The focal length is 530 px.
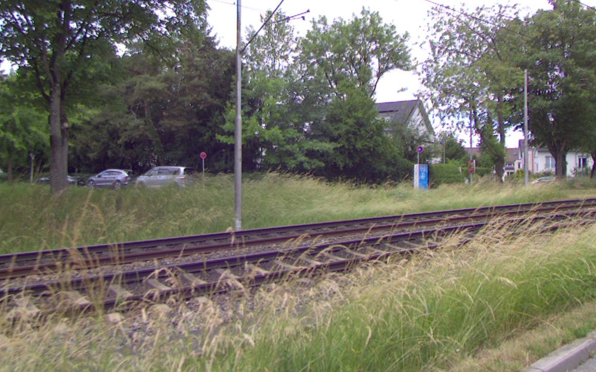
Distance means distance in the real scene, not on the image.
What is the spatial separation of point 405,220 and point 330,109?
27.3 metres

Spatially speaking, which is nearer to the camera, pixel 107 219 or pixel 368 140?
pixel 107 219

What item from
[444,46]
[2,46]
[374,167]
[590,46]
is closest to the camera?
[2,46]

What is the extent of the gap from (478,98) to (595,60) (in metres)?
14.5

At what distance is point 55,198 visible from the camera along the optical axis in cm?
1666

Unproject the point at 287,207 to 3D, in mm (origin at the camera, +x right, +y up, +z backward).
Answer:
(-419, -781, -20193)

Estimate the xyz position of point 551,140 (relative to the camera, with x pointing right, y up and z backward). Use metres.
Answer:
(18.74, 3.29, -40.22)

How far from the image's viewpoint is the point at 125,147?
48.0m

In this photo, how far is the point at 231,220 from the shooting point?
17.6 meters

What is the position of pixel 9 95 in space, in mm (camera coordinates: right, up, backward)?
(-9886, 2981, -17558)

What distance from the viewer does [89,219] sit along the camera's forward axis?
16163 millimetres

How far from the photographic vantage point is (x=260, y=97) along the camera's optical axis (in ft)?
127

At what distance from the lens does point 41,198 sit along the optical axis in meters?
16.0

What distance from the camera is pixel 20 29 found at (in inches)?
669

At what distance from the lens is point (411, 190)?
82.4 feet

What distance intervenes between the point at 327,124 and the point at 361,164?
4765 mm

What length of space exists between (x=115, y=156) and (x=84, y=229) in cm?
3178

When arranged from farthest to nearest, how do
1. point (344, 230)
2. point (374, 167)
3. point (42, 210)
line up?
point (374, 167) > point (42, 210) > point (344, 230)

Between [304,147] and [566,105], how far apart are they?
20193 millimetres

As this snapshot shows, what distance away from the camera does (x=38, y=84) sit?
1765 centimetres

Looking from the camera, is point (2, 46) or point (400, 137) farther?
point (400, 137)

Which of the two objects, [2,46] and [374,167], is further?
[374,167]

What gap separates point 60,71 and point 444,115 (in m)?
20.9
